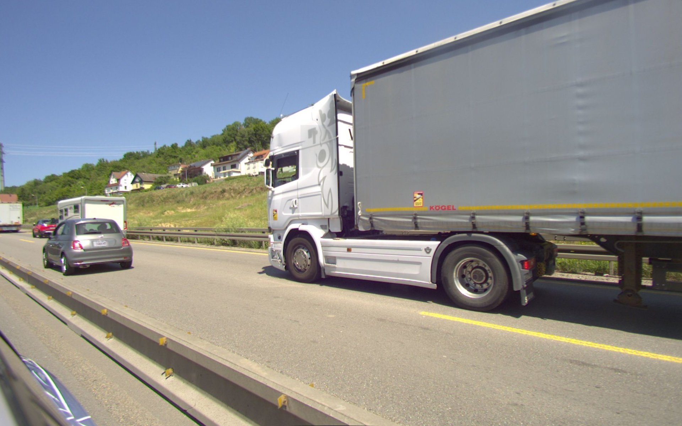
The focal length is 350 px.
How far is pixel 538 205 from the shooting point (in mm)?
4620

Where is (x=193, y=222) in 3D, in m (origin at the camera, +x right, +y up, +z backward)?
(-16.85, -1.28, -42.03)

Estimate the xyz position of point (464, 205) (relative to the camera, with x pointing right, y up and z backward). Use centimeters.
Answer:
(191, 10, -525)

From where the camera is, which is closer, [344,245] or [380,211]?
[380,211]

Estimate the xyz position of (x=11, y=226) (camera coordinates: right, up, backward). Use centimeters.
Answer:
(-4161, -186, -4545)

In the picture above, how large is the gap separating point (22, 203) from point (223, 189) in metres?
35.7

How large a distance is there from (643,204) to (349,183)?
4279mm

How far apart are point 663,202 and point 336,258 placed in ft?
15.6

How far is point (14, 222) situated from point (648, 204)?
6126cm

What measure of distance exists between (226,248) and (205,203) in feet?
207

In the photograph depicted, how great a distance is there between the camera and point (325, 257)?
283 inches

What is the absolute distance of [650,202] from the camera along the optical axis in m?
3.91

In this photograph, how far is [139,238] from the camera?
9.36m

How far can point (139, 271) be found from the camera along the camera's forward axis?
9.44 metres

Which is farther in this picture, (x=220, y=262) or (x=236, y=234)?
(x=236, y=234)

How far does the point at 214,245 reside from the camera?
17.9 meters

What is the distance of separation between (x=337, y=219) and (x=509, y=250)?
3.25 m

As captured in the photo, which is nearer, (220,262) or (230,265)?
(230,265)

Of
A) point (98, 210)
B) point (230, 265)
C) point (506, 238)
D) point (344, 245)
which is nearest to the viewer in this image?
point (506, 238)

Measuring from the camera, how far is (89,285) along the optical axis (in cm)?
802

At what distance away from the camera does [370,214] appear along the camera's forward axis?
6434 millimetres

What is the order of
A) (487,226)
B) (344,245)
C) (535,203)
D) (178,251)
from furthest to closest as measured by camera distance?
(178,251), (344,245), (487,226), (535,203)

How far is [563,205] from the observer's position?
4460mm
